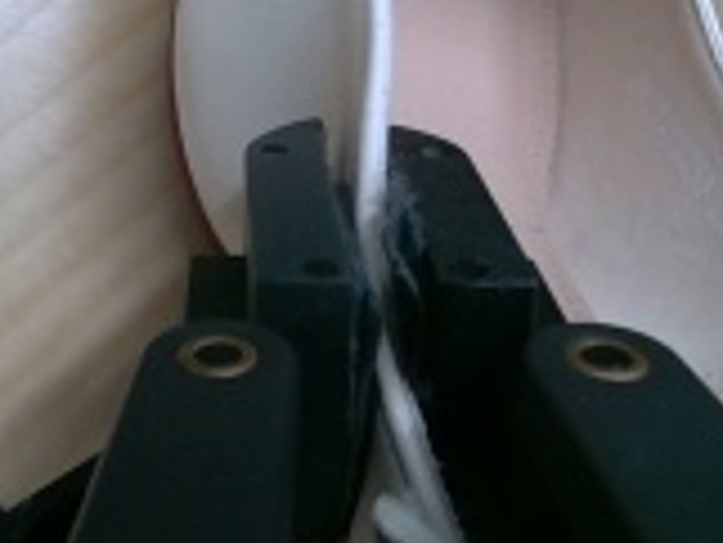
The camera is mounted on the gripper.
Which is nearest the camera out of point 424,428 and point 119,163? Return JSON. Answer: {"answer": "point 424,428"}
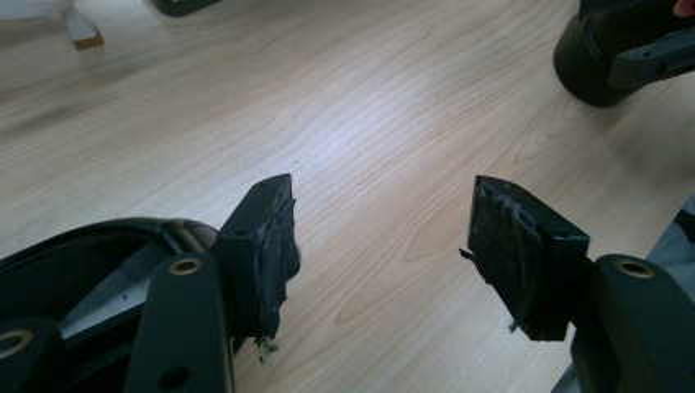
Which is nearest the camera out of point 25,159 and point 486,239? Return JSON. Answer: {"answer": "point 486,239"}
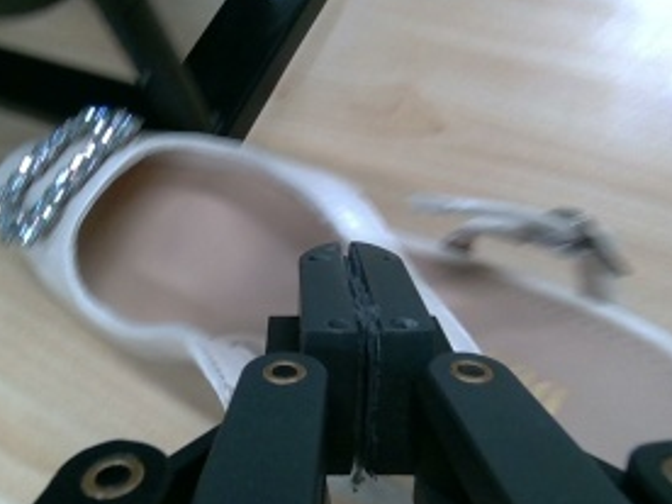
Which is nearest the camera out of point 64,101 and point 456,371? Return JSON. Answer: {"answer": "point 456,371"}
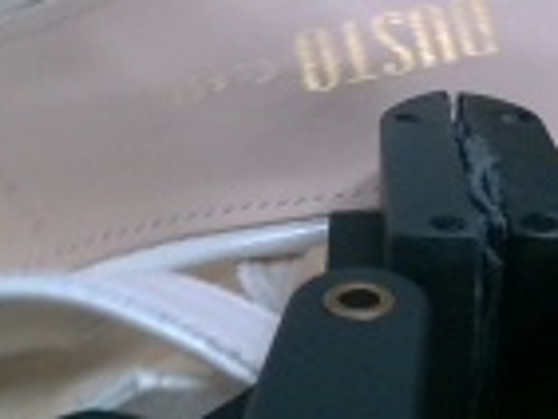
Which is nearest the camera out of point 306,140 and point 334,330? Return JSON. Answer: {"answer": "point 334,330"}
